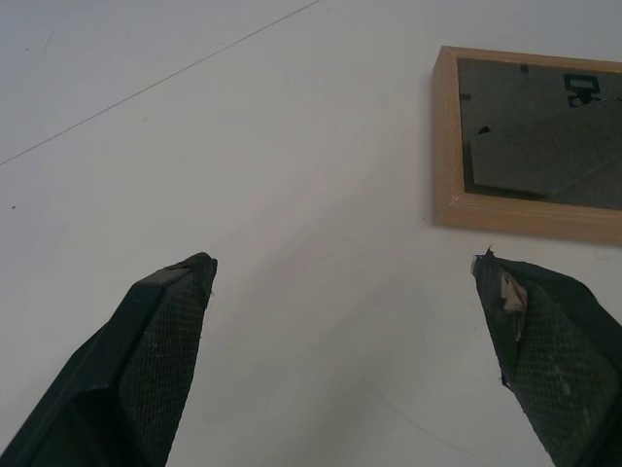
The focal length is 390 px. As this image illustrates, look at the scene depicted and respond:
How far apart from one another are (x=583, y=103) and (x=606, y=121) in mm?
17

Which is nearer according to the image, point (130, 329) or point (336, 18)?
point (130, 329)

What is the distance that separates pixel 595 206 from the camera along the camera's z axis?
0.190 metres

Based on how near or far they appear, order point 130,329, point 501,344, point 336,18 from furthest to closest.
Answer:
1. point 336,18
2. point 501,344
3. point 130,329

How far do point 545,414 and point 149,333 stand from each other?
73 millimetres

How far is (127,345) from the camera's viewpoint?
61 millimetres

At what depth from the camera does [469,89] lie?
0.222 metres

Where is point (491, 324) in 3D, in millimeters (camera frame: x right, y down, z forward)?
(42, 21, 90)

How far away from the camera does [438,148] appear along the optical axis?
220 mm

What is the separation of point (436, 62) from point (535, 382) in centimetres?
22.9

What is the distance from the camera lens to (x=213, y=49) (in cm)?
28.5

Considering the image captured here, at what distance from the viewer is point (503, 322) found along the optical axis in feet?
0.276

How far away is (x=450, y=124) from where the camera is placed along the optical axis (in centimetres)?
21.0

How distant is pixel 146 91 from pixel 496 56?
0.228m

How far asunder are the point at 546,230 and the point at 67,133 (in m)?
0.292

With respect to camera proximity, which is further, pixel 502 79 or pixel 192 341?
pixel 502 79

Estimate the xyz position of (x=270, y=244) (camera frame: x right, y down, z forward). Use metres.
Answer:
(-0.021, 0.005, 0.202)

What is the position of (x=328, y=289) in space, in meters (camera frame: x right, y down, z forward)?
(0.008, 0.027, 0.189)

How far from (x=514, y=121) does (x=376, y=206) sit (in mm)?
91

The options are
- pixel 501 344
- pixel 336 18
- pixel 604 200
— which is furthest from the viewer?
pixel 336 18

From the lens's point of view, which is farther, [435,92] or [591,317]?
[435,92]

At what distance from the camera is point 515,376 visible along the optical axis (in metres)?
0.080

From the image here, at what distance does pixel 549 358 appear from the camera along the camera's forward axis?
0.228 ft
